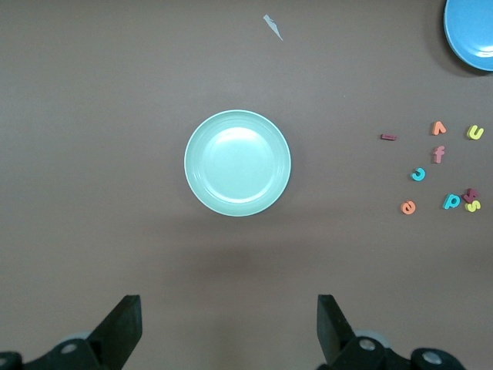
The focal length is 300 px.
For the fingertips to be even with the mint-green plate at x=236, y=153, the arm must advance 41.5 centimetres.
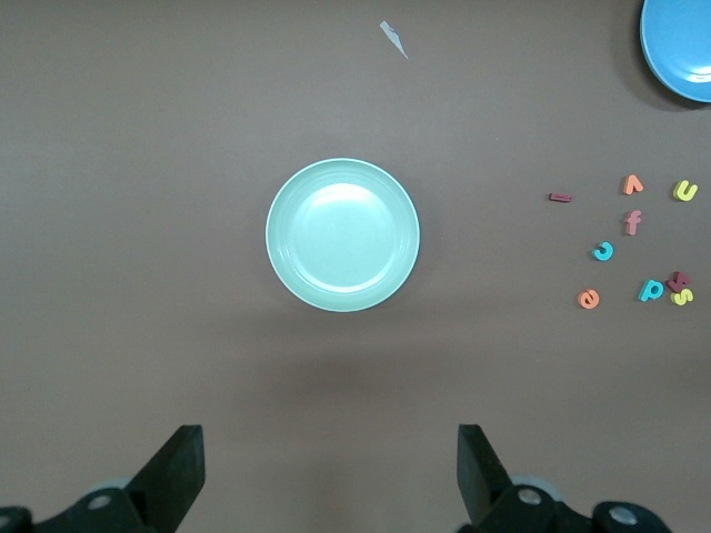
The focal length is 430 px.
For the fingertips to be even with the mint-green plate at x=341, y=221, the arm must advance 41.6 centimetres.
